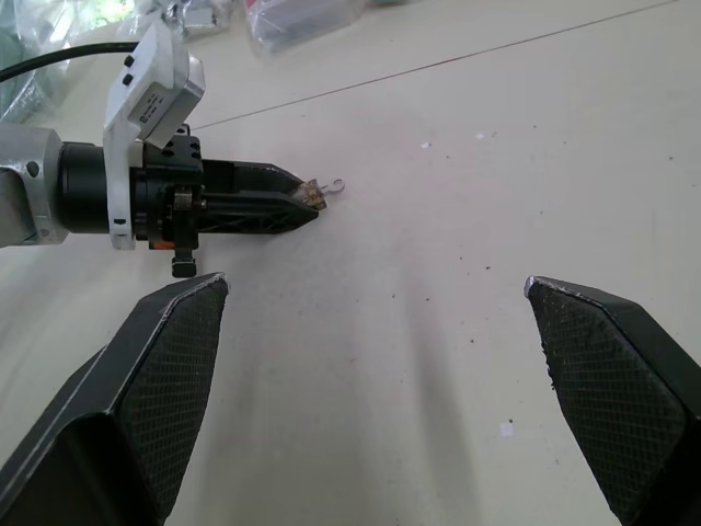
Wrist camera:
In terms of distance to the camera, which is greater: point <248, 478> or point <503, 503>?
Point <248, 478>

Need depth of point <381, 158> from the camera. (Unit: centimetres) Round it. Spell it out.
Twenty-eight centimetres

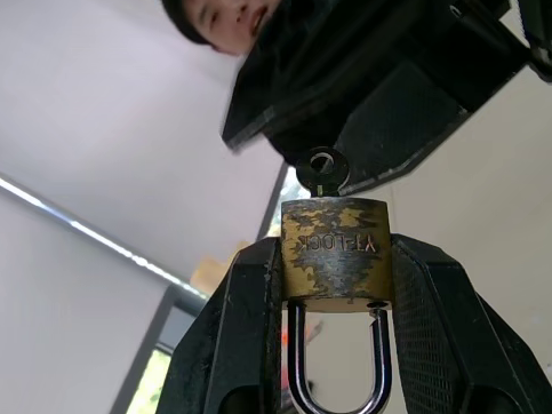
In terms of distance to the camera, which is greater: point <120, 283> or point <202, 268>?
Point <120, 283>

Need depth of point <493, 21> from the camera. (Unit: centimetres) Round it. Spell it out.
Eleven centimetres

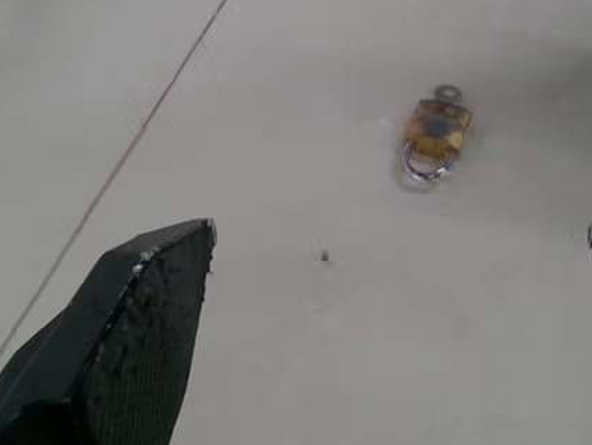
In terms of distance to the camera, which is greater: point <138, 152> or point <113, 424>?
Point <138, 152>

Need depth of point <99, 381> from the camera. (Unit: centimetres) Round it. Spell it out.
Six centimetres

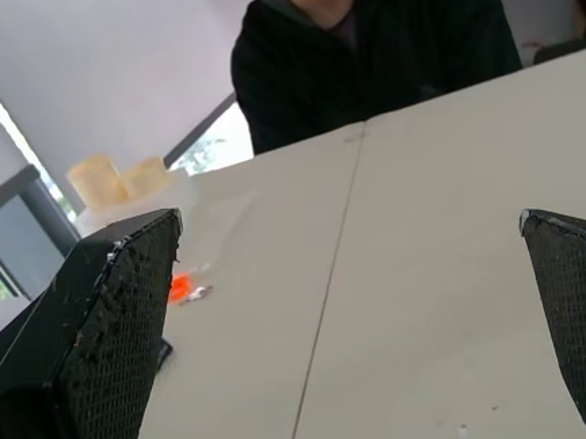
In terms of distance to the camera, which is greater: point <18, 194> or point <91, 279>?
Point <18, 194>

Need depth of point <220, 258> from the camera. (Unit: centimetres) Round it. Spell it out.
Fifty-five centimetres

